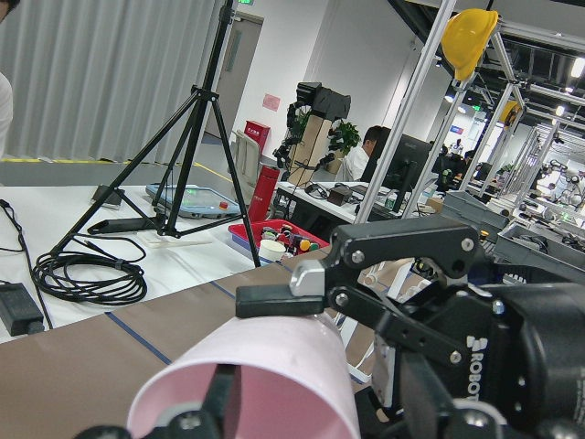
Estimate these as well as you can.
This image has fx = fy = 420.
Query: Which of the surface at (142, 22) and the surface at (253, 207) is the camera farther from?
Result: the surface at (142, 22)
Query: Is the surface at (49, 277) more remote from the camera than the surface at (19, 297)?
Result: yes
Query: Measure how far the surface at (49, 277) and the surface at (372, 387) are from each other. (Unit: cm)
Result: 80.1 cm
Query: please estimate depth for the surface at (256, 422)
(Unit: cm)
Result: 19.0 cm
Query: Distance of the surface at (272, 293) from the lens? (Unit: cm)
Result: 18.4 cm
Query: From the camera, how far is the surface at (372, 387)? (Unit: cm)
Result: 21.1 cm
